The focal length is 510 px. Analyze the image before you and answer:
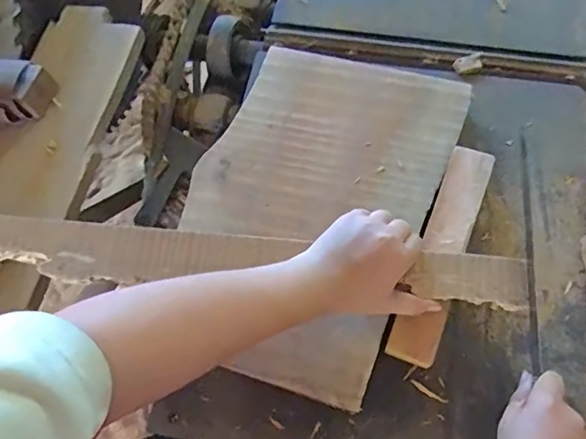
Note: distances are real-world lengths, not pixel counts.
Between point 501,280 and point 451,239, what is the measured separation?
61 mm

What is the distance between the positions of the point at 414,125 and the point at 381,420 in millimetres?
297

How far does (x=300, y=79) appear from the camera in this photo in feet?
1.88

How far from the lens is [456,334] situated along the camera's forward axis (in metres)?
0.48

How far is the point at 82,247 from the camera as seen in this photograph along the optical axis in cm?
46.3

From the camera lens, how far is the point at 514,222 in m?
0.51

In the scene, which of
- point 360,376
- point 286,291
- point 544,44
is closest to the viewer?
point 286,291

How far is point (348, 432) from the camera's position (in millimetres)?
454

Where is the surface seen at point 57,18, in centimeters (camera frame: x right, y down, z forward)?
(-28.1, -24.1, 62.6)

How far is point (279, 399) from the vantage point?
0.47 m

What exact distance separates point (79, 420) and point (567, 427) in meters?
0.33

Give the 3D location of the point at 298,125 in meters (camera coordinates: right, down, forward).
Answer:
(0.006, -0.103, 0.555)

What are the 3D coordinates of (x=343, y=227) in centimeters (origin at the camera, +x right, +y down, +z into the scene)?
(4.3, 0.6, 42.7)

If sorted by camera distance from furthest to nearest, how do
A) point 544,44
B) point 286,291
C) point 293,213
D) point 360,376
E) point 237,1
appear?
point 237,1, point 544,44, point 293,213, point 360,376, point 286,291

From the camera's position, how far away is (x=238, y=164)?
1.787 ft

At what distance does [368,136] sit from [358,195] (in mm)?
71

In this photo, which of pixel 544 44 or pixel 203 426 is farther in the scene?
pixel 544 44

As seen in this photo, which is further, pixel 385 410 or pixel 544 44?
pixel 544 44

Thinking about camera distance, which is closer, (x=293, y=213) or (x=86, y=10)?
(x=293, y=213)

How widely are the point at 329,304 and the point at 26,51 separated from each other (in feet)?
1.60

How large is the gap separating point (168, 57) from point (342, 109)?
25.3 cm

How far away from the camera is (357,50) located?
62.8cm

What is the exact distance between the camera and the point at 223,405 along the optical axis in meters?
0.48
